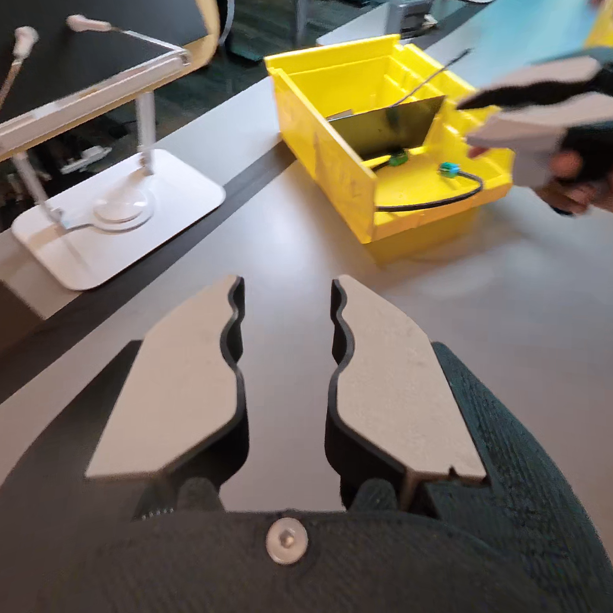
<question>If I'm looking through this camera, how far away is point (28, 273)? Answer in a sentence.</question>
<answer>The camera is 377 mm from point (28, 273).</answer>
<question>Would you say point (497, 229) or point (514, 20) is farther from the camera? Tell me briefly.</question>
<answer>Point (514, 20).</answer>
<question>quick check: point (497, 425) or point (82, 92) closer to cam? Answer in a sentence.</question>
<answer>It's point (497, 425).</answer>
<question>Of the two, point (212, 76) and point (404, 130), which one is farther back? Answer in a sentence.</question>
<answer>The more distant is point (212, 76).</answer>
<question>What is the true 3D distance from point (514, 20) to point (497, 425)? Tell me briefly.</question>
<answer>Estimated: 1103 mm.</answer>
